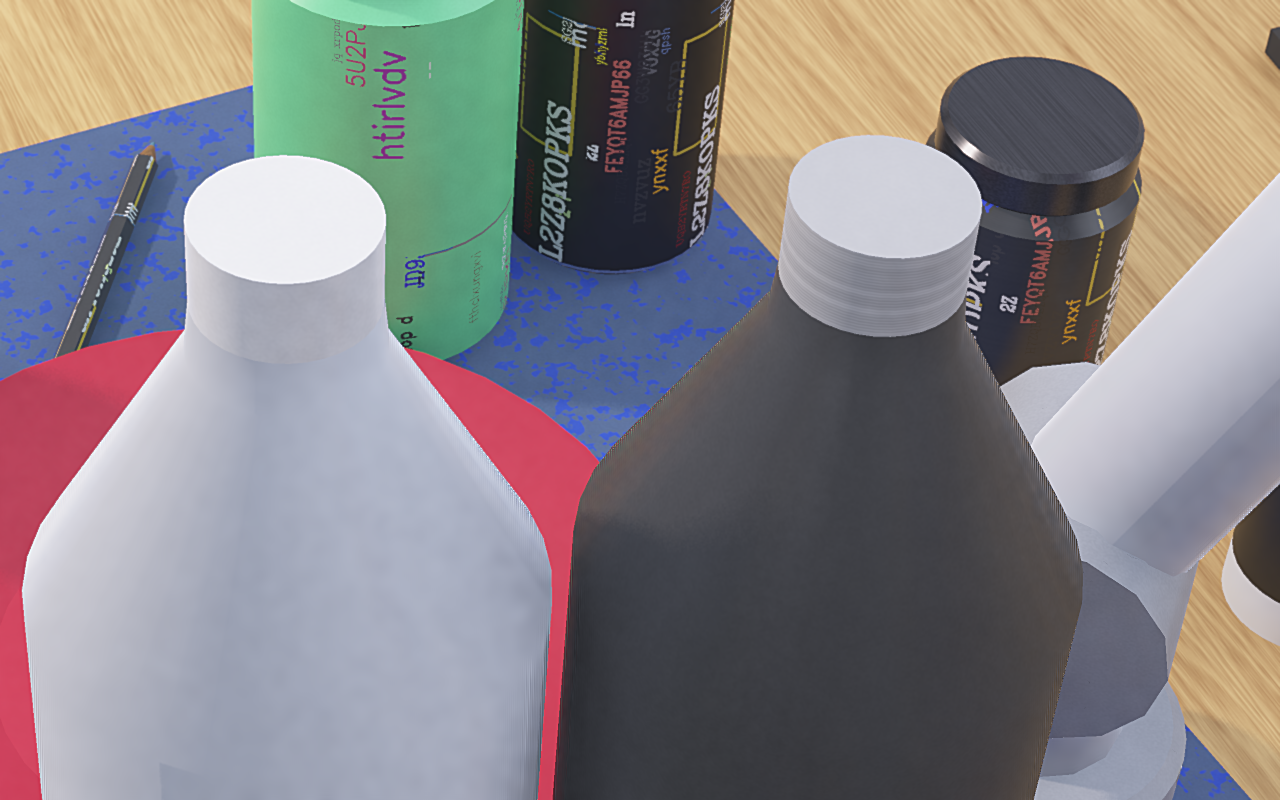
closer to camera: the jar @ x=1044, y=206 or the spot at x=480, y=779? In the comparison between the jar @ x=1044, y=206 and the spot at x=480, y=779, the closer to the camera is the spot at x=480, y=779.
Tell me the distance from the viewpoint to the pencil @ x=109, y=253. From the lens, the pencil @ x=109, y=253 is about 35.8 in away.
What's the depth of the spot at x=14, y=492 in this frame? As far as I can tell, the spot at x=14, y=492 is 32.7 in from the camera.
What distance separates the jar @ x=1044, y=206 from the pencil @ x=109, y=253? distance from the jar @ x=1044, y=206 to the pencil @ x=109, y=253 is roughly 11.0 in
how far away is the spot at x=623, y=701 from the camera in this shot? The distance between the lens and the spot at x=623, y=701 is 20.0 in.
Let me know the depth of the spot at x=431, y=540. Measured from the camera, the spot at x=431, y=540 is 18.9 in away.
